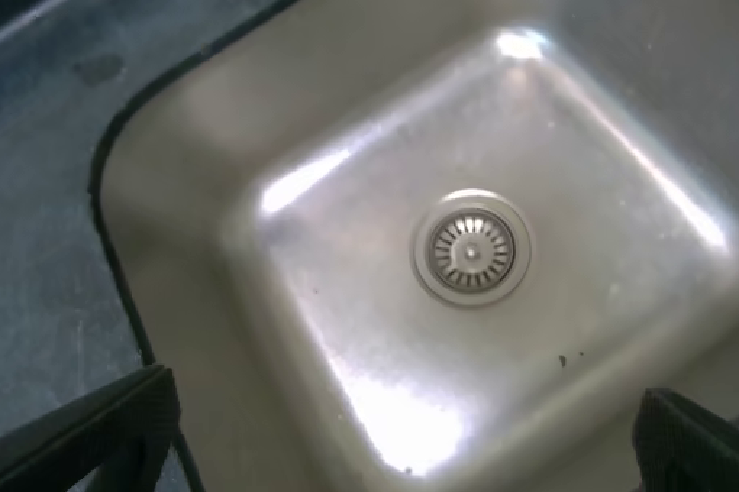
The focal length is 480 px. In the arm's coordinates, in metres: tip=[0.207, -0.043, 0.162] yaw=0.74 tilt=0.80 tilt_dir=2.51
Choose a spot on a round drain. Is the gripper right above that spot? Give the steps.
Round drain: pixel (473, 246)
Going straight down, the gripper lands at: (483, 384)
Gap right in the picture: about -0.008 m
Gap up in the picture: about 0.124 m
Picture right, in the arm's axes = (cos(yaw), sin(yaw)) = (cos(0.74), sin(0.74)) = (0.738, 0.674)
Picture up, in the arm's axes = (-sin(yaw), cos(yaw)) = (-0.674, 0.738)
Move = gap right * picture right + gap up * picture up = -0.008 * (0.738, 0.674) + 0.124 * (-0.674, 0.738) = (-0.089, 0.086) m
New position = tip + move = (0.207, -0.043) + (-0.089, 0.086) = (0.118, 0.043) m
Length of the move = sqrt((-0.089)^2 + 0.086^2) = 0.124 m
Lined up (within 0.02 m)? 0.124 >= 0.02, so no
